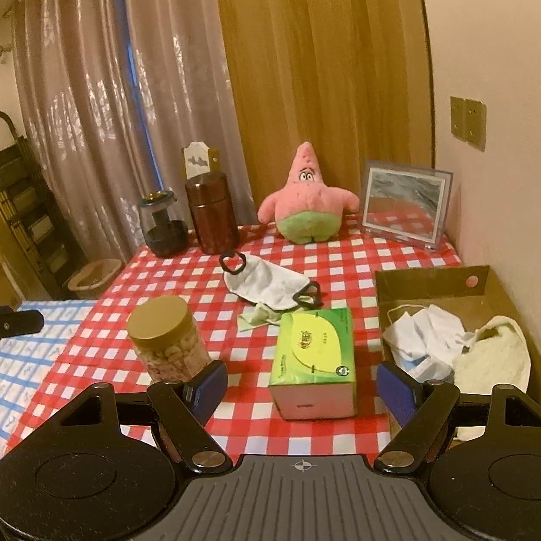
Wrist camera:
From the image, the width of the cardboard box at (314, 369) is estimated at 95 mm.
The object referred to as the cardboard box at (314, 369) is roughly 144 mm long.
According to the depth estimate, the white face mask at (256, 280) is 633 mm from the camera.
